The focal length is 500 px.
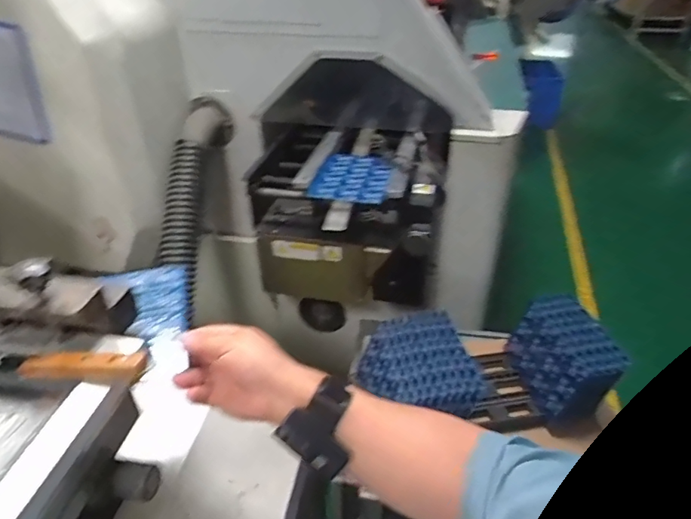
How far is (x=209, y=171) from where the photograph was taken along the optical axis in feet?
4.010

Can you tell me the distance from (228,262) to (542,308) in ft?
2.692

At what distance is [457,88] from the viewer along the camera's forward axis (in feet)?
3.199

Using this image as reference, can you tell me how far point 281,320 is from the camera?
143.1cm

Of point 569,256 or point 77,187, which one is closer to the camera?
point 77,187

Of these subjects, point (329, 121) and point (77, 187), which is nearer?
point (77, 187)

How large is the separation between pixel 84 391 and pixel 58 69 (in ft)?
2.351

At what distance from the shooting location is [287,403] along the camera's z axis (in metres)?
0.488

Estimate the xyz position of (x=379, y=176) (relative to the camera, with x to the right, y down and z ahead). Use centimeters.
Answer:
(6.3, -15.7, 93.5)

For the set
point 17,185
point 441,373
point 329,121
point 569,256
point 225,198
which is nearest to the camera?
point 441,373

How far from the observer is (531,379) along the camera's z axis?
91.4 cm

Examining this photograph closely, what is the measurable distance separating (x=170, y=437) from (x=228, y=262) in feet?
2.023

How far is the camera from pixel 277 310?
4.643ft

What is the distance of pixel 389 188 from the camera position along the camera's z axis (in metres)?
0.874

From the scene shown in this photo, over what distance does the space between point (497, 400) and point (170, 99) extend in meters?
0.903

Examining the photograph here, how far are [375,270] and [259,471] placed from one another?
1.601ft

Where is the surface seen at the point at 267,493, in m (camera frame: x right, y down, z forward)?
(-0.108, 0.324, 0.684)

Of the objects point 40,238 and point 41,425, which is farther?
point 40,238

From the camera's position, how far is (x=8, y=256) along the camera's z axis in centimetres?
111.2

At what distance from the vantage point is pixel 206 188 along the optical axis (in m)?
1.260

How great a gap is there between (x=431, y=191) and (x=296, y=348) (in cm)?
70.4

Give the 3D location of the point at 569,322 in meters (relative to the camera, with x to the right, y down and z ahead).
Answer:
(0.398, 0.112, 0.879)

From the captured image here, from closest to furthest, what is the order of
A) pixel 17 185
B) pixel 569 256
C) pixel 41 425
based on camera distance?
pixel 41 425
pixel 17 185
pixel 569 256
